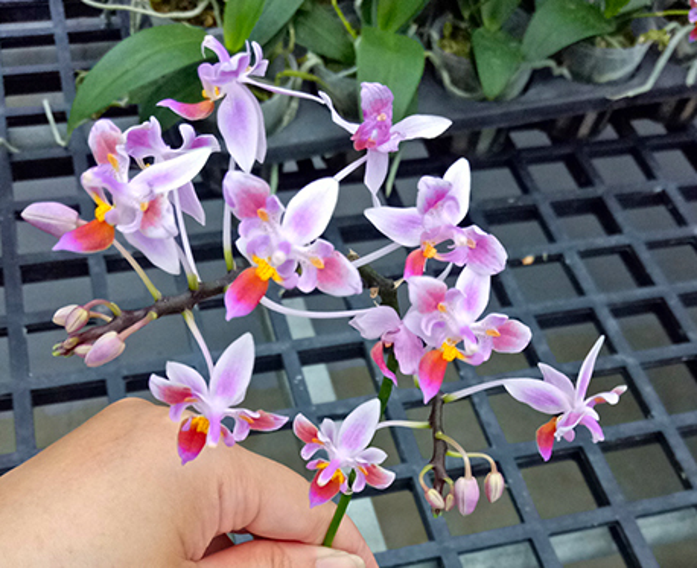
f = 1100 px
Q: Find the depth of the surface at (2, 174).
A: 0.643 meters
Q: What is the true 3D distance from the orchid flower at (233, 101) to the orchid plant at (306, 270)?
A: 0.062 meters
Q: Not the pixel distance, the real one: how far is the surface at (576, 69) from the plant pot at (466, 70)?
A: 0.072 meters
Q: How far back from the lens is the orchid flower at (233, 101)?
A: 0.355 meters
